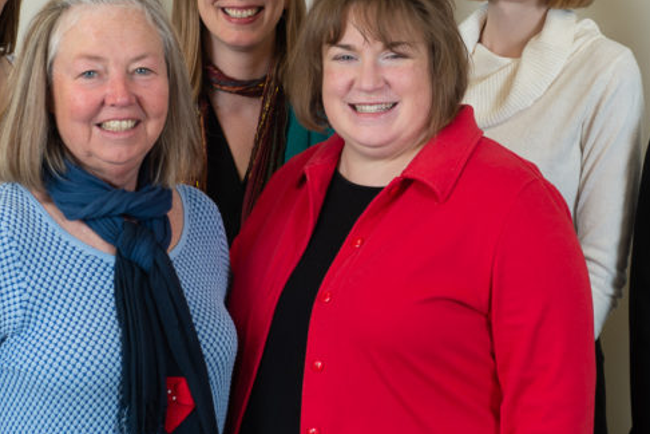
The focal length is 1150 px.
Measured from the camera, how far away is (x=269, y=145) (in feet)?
8.34

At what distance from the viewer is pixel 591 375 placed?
1.76 metres

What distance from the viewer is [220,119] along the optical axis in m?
2.62

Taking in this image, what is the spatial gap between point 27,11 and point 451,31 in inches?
74.9

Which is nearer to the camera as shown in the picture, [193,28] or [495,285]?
[495,285]

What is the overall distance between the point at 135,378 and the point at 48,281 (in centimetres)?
19

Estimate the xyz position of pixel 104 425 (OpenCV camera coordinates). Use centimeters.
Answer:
(-33, 31, 172)

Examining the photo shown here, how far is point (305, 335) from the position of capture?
1.86 m

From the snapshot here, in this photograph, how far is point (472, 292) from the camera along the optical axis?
176cm

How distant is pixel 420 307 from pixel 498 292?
0.40 feet

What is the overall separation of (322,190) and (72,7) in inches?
20.1

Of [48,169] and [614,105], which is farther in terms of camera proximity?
[614,105]

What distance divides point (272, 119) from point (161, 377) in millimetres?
972

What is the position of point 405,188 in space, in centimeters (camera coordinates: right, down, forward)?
(13, -5, 184)

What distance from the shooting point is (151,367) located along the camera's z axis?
171 centimetres

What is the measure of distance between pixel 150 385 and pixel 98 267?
194 mm

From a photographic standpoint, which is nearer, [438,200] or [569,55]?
[438,200]

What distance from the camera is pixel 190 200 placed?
199 centimetres

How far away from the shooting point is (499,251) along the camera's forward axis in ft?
5.70

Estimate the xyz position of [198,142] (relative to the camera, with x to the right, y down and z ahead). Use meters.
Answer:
(-0.22, -0.13, 2.01)

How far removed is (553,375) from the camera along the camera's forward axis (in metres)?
1.72
